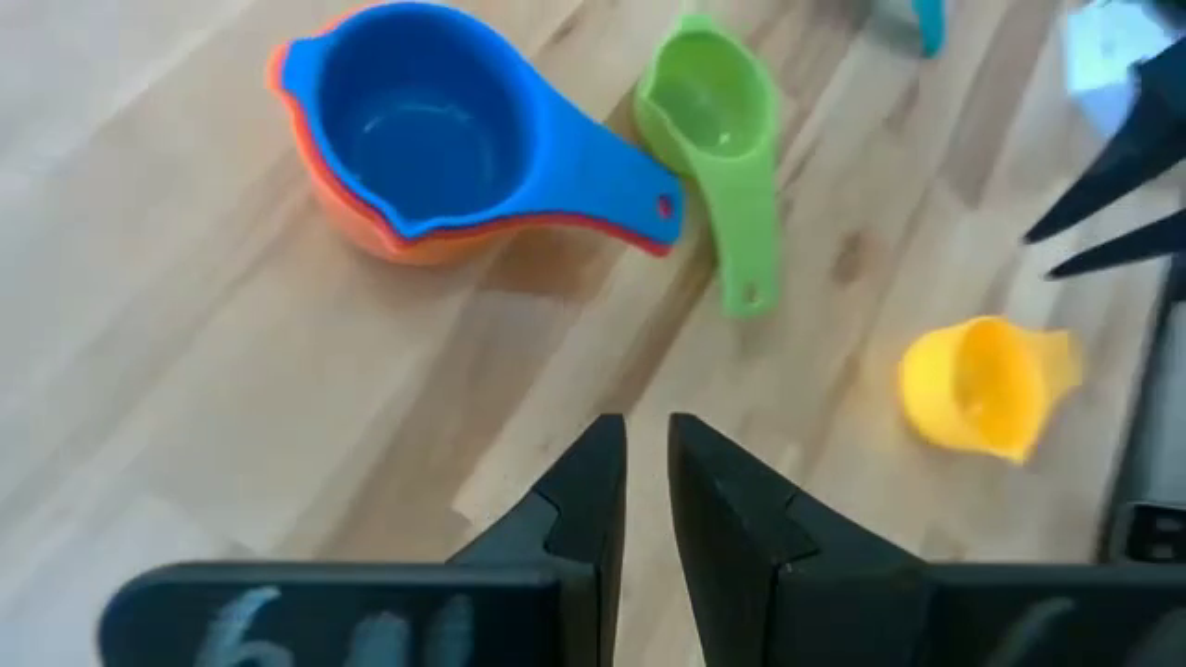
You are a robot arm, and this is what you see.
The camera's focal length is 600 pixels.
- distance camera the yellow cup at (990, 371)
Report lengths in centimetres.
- The camera is 33.3 centimetres from the yellow cup at (990, 371).
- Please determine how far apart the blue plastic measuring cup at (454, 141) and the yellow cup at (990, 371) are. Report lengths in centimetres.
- Best guess: 30.8 centimetres.
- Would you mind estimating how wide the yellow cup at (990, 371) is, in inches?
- Around 3.4 inches, I'd say.
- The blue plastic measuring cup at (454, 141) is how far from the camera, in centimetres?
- The depth is 23.8 centimetres.
